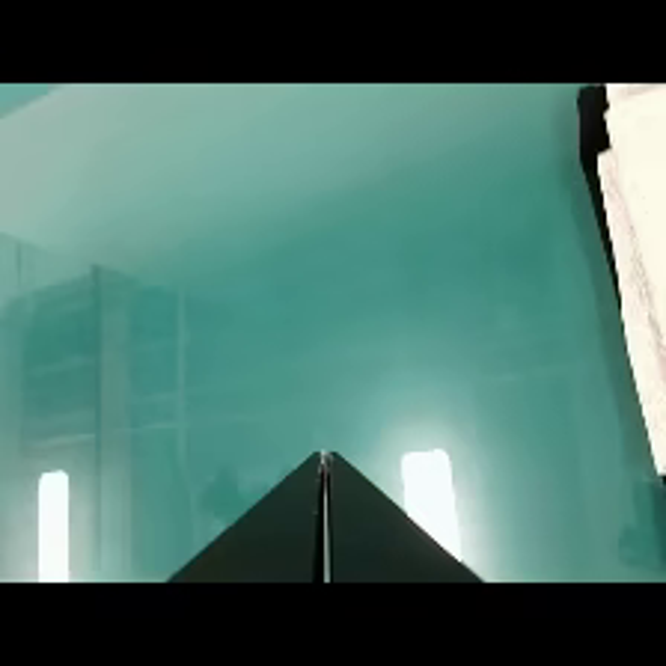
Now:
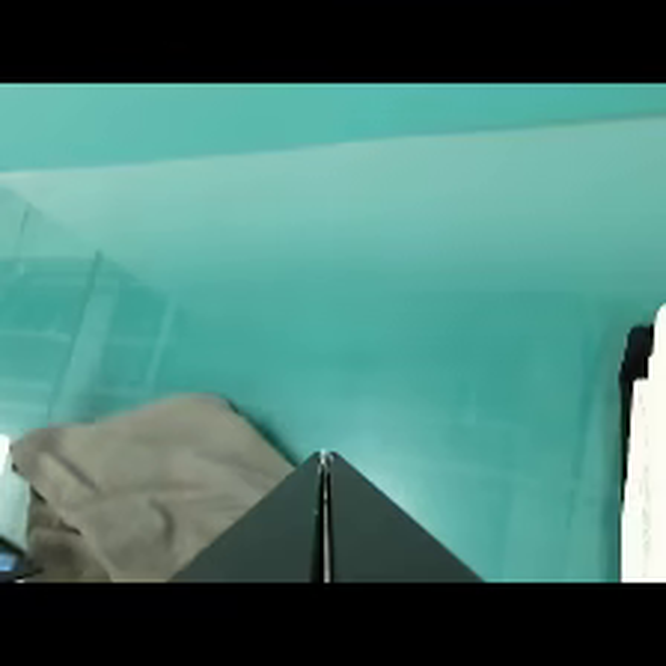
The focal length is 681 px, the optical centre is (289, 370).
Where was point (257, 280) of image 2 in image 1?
[149, 204]
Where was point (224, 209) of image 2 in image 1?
[98, 139]
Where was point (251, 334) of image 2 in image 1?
[157, 266]
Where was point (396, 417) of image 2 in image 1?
[333, 305]
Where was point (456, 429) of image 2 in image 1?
[403, 296]
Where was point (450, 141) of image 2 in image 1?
out of view
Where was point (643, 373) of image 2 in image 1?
[604, 143]
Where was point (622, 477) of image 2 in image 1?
[614, 286]
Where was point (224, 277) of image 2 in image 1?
[115, 214]
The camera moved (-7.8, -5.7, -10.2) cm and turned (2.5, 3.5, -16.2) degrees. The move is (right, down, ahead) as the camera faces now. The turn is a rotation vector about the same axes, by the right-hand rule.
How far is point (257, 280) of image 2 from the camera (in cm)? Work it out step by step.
Match in image 1: (149, 204)
Lens distortion: small
Without the rotation = (149, 204) rotated by (-2.5, -3.5, 16.2) degrees = (156, 195)
Parallax in x = 156 − 257 = -101 px
Pixels from centre = 156 − 289 = -133 px
Depth = (focal length × move right − pixels from centre × move ahead) ÷ parallax = (681 × (-7.8) − (-133) × (-10.2)) ÷ (-101) = (-5311.8 − 1356.6) ÷ (-101) = -6668.4 ÷ (-101) = 66.0 cm
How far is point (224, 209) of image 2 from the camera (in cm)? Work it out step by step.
Match in image 1: (98, 139)
Lens distortion: small
Without the rotation = (98, 139) rotated by (-2.5, -3.5, 16.2) degrees = (125, 118)
Parallax in x = 125 − 224 = -99 px
Pixels from centre = 125 − 289 = -164 px
Depth = (focal length × move right − pixels from centre × move ahead) ÷ parallax = (681 × (-7.8) − (-164) × (-10.2)) ÷ (-99) = (-5311.8 − 1672.8) ÷ (-99) = -6984.6 ÷ (-99) = 70.6 cm
